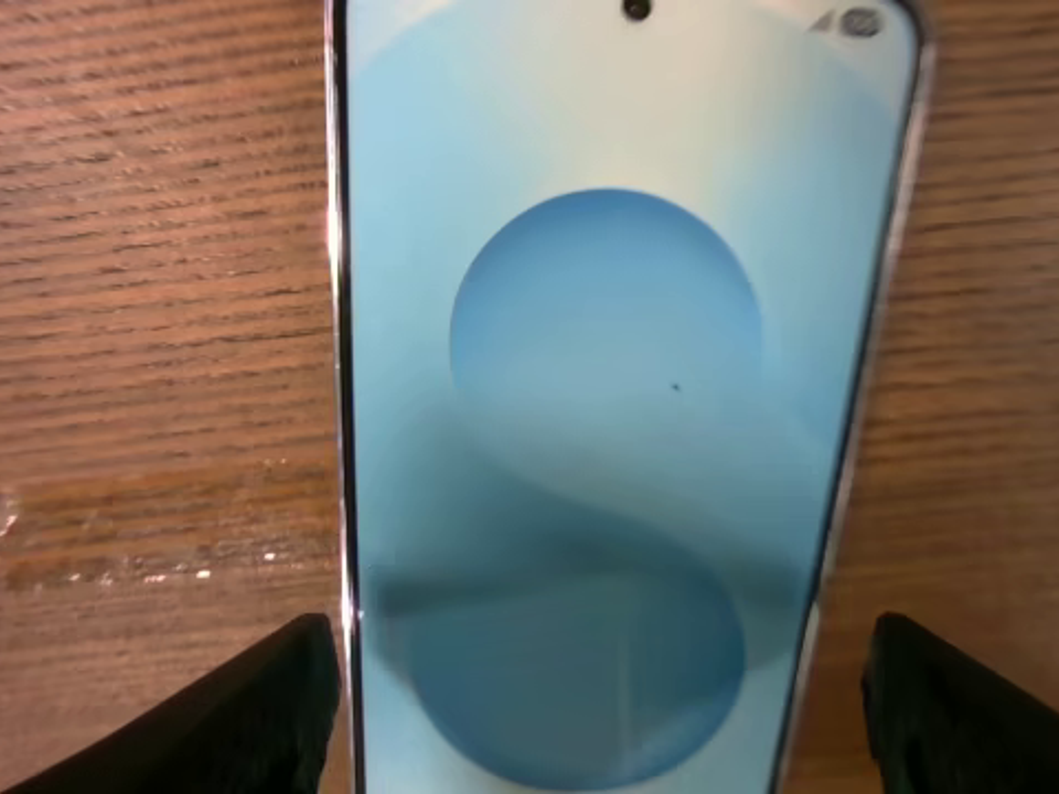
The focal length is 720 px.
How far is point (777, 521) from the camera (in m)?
0.11
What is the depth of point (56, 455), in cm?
10.4
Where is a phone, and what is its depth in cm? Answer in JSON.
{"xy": [623, 164], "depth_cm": 9.0}
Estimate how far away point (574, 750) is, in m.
0.12
